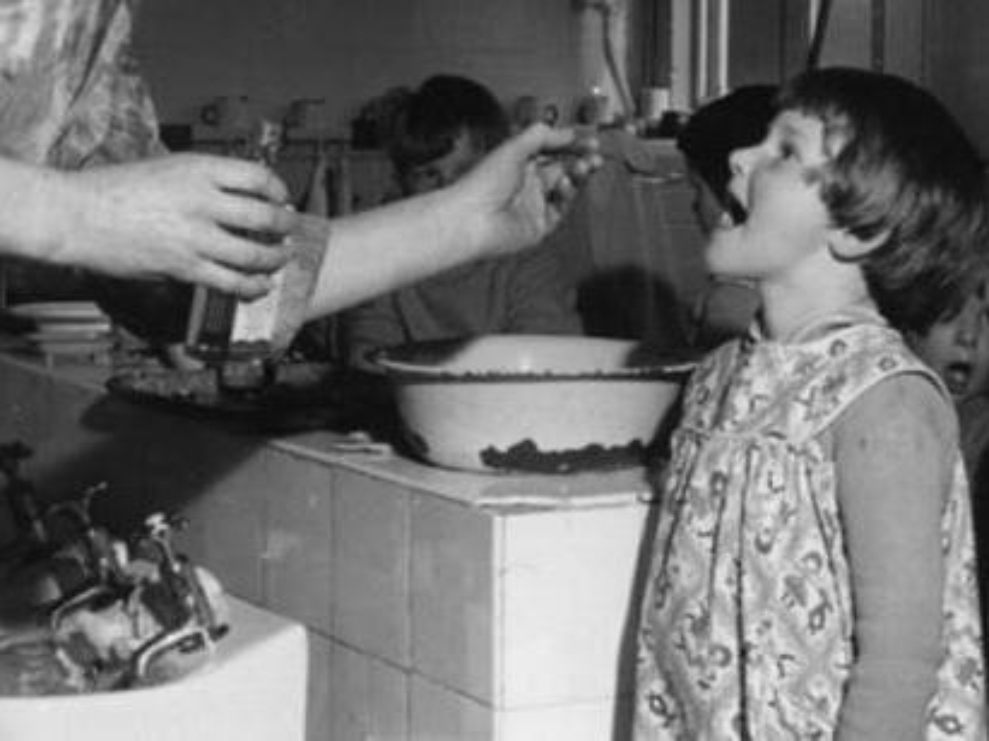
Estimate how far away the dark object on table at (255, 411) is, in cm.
298.2
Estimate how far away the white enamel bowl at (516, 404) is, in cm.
250.0
